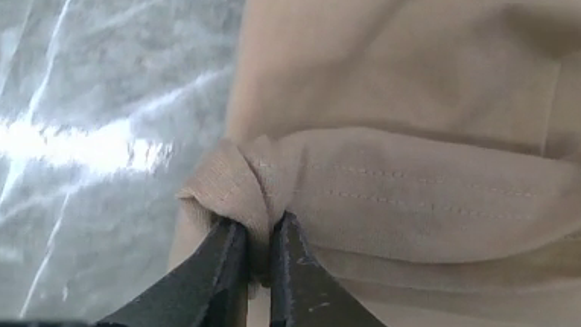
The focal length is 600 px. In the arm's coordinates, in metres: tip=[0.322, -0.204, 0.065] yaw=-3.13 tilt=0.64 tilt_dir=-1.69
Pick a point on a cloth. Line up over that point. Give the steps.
Cloth: pixel (505, 99)
Where the gripper would land: (257, 167)
Gap right in the image ≈ 0.078 m
Gap up in the image ≈ 0.024 m
Image right, in the arm's axes = (cos(yaw), sin(yaw)) = (cos(-3.13), sin(-3.13)) = (-1.000, -0.012)
Image up, in the arm's axes = (-sin(yaw), cos(yaw)) = (0.012, -1.000)
Move = gap right · image right + gap up · image up = 0.078 · (-1.000, -0.012) + 0.024 · (0.012, -1.000) = (-0.078, -0.025) m
New position = tip + move = (0.322, -0.204) + (-0.078, -0.025) = (0.244, -0.229) m
Length of the move = √((-0.078)² + (-0.025)²) = 0.082 m
Lined up already (within 0.02 m)? 0.082 ≥ 0.02, so no
